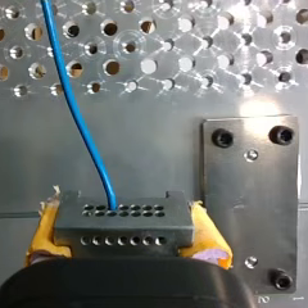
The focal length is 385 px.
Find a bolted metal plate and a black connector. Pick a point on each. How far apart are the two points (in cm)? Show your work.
Bolted metal plate: pixel (249, 198), depth ≈ 21.2 cm
Black connector: pixel (122, 222), depth ≈ 11.5 cm
Gap across the image ≈ 7.1 cm
Depth gap = 21.2 - 11.5 = 9.7 cm
Total distance = √(gap across the image² + depth gap²) = √(7.1² + 9.7²) = 12.0 cm
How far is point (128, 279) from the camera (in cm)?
7.9
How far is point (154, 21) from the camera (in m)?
0.202
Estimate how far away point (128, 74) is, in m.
0.207
